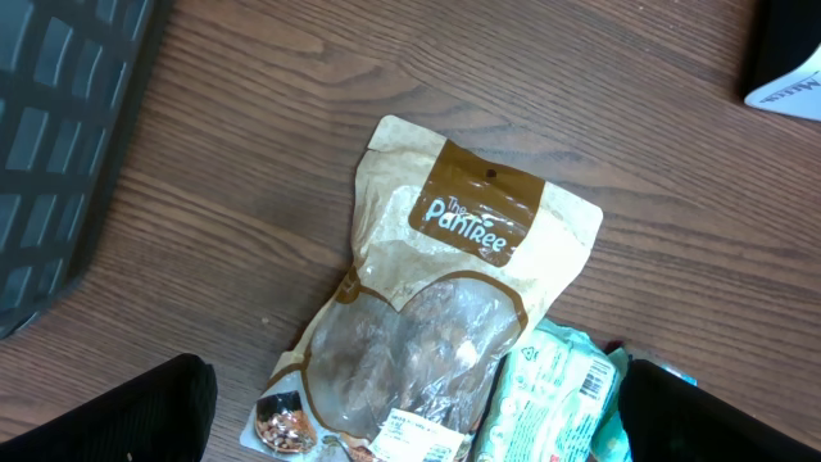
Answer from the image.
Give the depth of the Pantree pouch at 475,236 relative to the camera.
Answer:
The Pantree pouch at 475,236 lies at roughly 25.2 cm from the camera.
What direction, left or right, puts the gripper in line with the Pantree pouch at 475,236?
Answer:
To bring the tool in line with the Pantree pouch at 475,236, nudge it right.
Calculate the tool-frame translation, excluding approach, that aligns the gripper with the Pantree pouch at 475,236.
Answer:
The alignment correction needed for the Pantree pouch at 475,236 in the gripper's frame is 3.9 cm right and 4.1 cm down.
